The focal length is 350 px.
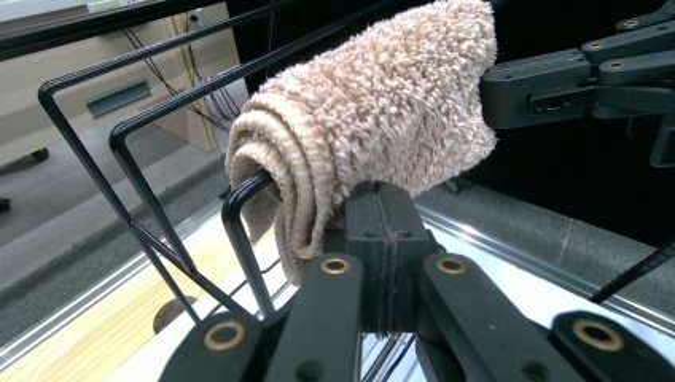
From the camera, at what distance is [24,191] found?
1.402 meters

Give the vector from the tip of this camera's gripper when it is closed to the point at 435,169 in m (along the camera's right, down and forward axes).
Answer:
(0.028, -0.016, 0.021)

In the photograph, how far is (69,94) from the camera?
42.50 inches

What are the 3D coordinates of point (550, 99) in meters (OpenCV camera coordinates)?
(0.086, -0.037, 0.139)

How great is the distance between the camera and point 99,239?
1215 mm

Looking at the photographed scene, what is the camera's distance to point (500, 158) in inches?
44.30

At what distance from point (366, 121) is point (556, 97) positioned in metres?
0.089

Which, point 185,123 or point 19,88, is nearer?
point 19,88

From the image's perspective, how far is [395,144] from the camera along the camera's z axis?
0.110 m

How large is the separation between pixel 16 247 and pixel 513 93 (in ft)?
5.264

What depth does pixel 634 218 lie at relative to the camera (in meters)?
0.990

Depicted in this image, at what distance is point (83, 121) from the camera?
3.743 feet

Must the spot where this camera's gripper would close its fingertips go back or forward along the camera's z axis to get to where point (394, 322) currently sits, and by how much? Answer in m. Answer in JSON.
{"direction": "back", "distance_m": 0.035}

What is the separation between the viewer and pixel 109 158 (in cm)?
156.6

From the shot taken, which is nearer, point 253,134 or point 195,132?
point 253,134

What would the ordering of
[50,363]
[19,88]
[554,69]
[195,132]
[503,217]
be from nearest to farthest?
[554,69] → [50,363] → [19,88] → [503,217] → [195,132]

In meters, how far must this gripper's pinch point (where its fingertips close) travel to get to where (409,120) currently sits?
0.034

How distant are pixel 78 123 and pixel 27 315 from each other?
0.608 meters

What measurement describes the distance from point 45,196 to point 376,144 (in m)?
1.745

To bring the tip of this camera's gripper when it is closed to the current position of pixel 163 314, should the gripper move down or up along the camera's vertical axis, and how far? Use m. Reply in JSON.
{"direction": "down", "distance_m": 0.121}

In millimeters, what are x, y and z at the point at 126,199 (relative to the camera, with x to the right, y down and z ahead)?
(-837, 33, 1359)

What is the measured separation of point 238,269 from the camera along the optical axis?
0.379m

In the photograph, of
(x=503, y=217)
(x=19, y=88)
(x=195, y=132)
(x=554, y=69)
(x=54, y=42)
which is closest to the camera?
(x=554, y=69)

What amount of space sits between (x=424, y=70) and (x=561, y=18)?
3.002 feet

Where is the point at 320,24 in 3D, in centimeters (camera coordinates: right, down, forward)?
(-6.4, -61.7, 127.4)

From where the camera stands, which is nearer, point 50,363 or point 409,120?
point 409,120

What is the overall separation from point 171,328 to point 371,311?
0.317m
